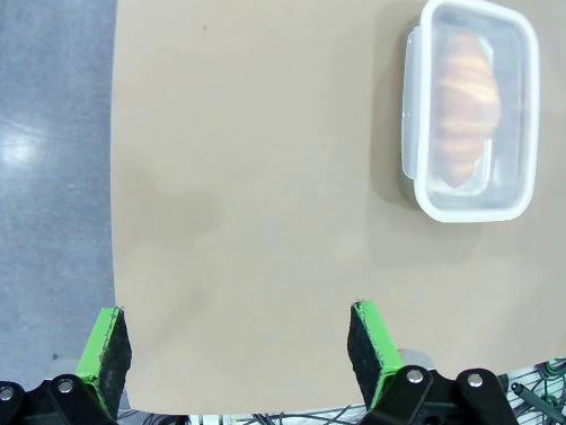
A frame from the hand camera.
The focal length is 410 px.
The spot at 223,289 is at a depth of thirty-seven centimetres.
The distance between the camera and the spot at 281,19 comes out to thirty-three centimetres.
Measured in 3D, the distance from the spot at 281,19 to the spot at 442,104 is seventeen centimetres.
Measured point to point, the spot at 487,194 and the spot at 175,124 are thirty-two centimetres apart.
